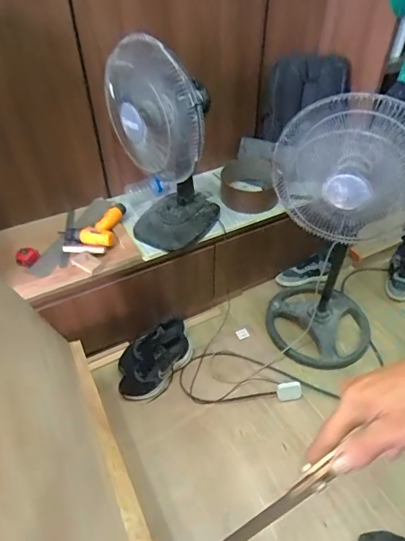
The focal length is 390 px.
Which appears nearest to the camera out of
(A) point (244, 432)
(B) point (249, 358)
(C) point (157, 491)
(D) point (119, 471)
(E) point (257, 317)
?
(D) point (119, 471)

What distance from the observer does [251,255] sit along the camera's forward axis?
1.60 meters

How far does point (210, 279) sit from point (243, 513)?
2.671 ft

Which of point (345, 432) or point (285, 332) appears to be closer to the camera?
point (345, 432)

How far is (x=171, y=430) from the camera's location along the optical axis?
4.120 feet

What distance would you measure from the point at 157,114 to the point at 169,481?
1106 millimetres

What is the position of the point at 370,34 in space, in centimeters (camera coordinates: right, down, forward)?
(67.5, -94.6, 155.1)

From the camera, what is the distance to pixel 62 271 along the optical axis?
1.28 metres

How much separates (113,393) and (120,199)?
747mm

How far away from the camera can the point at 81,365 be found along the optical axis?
105.9 cm

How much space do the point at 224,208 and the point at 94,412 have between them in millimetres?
905

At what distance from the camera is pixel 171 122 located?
3.910 ft

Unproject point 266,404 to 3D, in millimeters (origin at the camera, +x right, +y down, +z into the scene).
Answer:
(220, 460, 1327)

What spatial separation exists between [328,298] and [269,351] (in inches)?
12.41

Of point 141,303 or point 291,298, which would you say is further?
point 291,298

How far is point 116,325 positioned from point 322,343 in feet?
2.63

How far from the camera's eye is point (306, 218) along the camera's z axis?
5.212ft

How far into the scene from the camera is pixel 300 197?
1528mm

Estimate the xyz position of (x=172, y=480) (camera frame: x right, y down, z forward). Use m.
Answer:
(-0.090, 0.631, 1.163)

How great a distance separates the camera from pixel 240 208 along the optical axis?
60.49 inches

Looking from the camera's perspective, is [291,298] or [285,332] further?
[291,298]

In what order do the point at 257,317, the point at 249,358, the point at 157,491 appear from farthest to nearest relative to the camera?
the point at 257,317 > the point at 249,358 > the point at 157,491

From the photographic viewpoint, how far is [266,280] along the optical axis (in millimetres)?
1739
